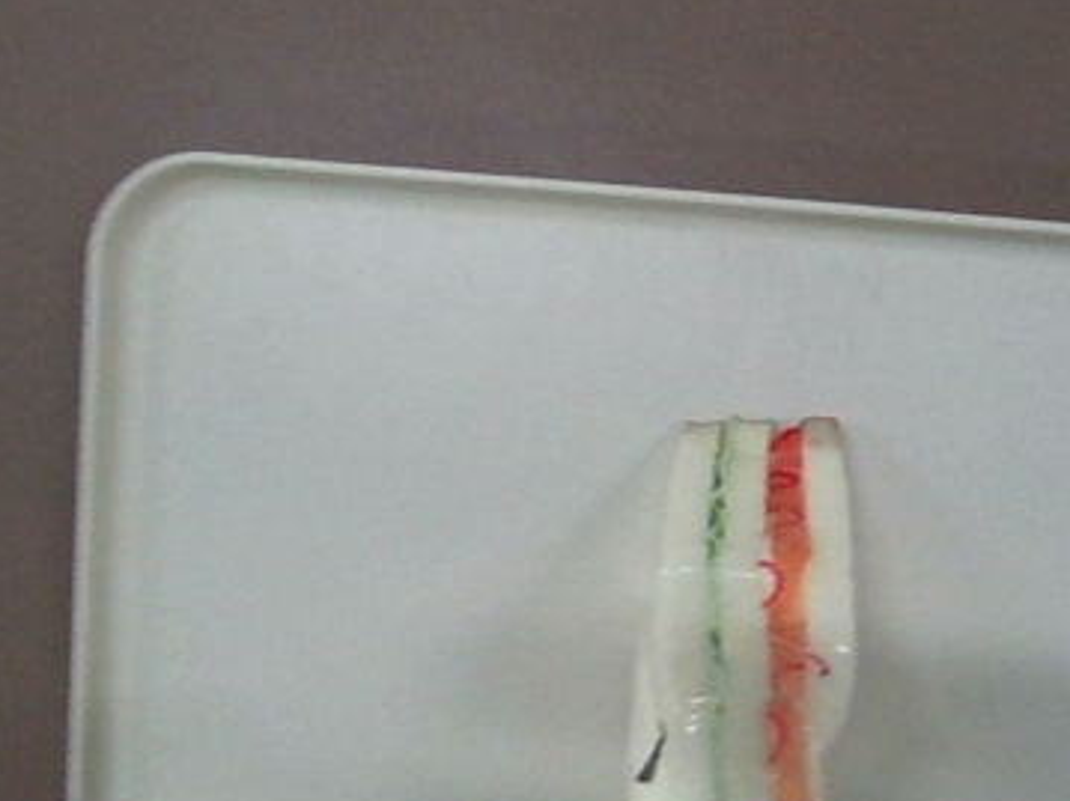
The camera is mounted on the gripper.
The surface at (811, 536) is 3.5 cm above the table.
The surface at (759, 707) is 5.6 cm above the table.
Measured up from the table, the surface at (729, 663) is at 5.4 cm.
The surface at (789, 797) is 6.0 cm above the table.
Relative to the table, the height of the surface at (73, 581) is 0.0 cm.
